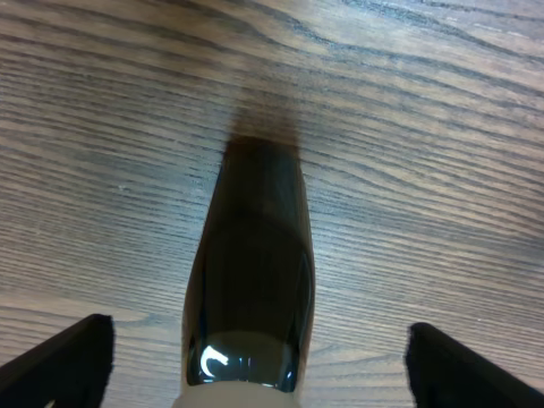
- Find the dark bottle and give the pixel.
- (252,261)
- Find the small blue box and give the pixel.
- small blue box not found
